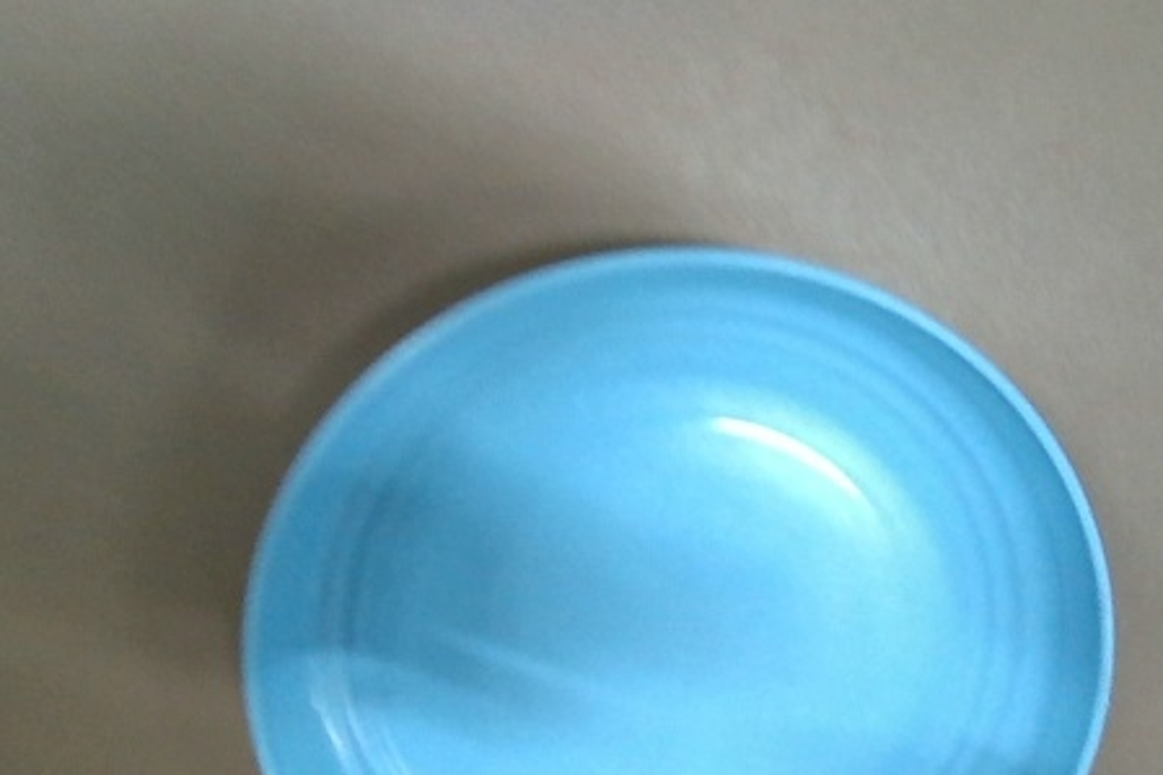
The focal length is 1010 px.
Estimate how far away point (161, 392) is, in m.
0.228
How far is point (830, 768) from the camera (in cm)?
25.6
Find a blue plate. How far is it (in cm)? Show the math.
Position in the image: (672, 532)
Opposite edges: (259, 547), (1111, 643)
Apparent span = √((1111 − 259)² + (643 − 547)²) = 857 px
Real span ≈ 19.0 cm
Depth = focal length × real span / apparent span = 1010 × 19.0 / 857 = 22.4 cm
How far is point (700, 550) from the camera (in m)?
0.239
